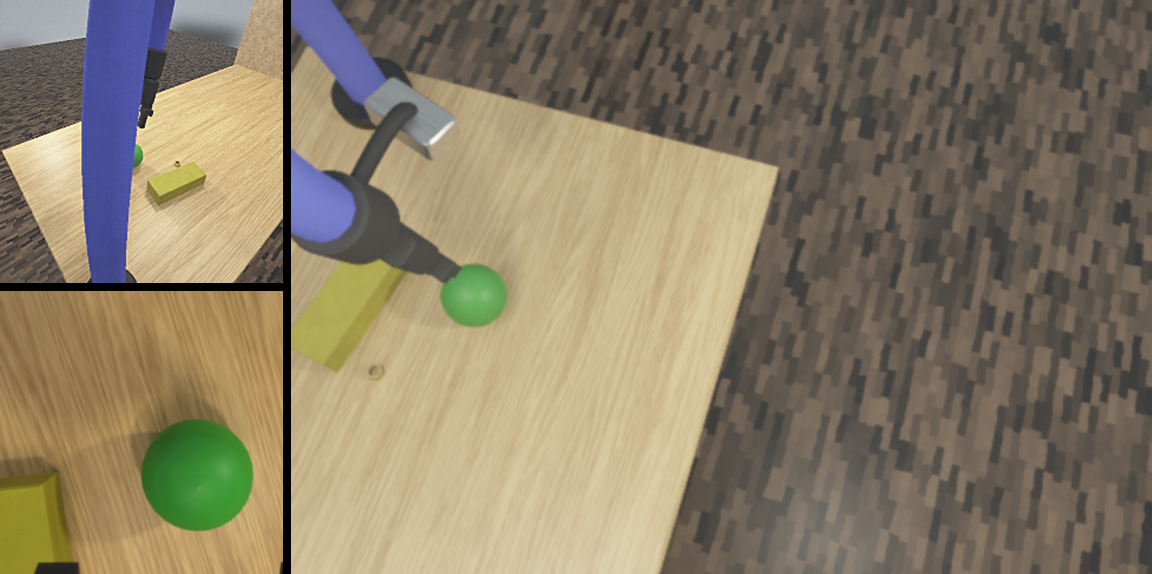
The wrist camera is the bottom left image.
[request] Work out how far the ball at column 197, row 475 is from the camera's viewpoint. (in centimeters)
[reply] Around 20.6 cm.
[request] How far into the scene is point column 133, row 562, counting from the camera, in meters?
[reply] Somewhere near 0.284 m.
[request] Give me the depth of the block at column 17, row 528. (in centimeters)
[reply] 24.8 cm or so.
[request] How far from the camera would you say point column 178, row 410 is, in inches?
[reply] Approximately 10.6 in.
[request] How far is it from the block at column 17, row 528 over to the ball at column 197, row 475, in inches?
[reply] About 4.8 in apart.
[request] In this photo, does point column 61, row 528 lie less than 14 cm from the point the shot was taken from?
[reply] no
